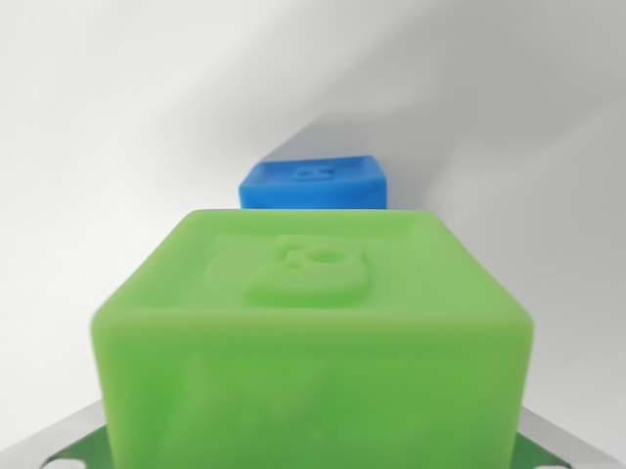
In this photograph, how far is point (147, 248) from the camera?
23.7 centimetres

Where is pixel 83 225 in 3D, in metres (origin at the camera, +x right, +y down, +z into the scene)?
(-0.111, -0.005, 0.234)

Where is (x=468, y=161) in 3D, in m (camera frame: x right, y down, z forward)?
(0.067, -0.034, 0.225)

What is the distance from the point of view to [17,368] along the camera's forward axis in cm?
25.6

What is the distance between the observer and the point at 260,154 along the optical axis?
22.4 centimetres

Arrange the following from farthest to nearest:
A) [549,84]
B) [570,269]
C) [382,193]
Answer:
[570,269], [549,84], [382,193]

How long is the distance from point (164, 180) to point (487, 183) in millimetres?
148

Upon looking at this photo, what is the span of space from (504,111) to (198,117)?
0.441 ft

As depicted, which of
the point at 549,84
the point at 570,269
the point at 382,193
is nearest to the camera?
the point at 382,193

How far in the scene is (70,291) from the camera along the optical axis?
9.59 inches

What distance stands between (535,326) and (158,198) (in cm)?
19.3

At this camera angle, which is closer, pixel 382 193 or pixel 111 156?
pixel 382 193

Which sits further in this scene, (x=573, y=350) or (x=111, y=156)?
(x=573, y=350)

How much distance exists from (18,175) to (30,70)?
47 millimetres

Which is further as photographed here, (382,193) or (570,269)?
(570,269)

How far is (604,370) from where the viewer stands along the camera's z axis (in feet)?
0.838

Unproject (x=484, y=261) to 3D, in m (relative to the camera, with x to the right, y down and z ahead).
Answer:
(0.079, 0.012, 0.239)

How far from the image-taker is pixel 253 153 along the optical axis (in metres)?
0.224

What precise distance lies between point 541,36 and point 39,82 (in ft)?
0.703

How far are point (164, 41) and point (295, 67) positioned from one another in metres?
0.056

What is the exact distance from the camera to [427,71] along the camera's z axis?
0.700 ft

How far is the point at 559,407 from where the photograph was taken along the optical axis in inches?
10.32

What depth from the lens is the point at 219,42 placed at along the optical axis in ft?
0.689
